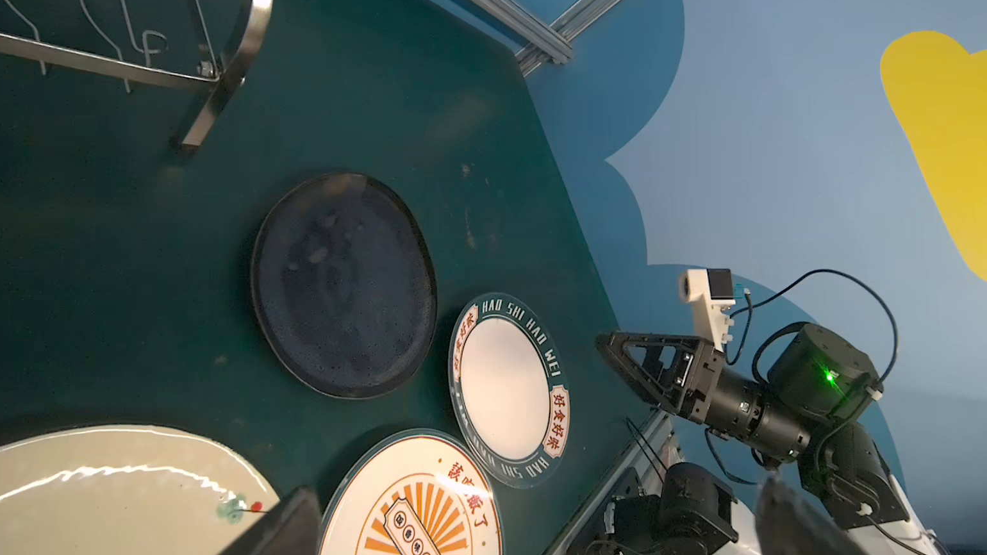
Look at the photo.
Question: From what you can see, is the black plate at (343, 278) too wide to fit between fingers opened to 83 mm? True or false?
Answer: true

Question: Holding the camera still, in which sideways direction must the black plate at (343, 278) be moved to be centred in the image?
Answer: right

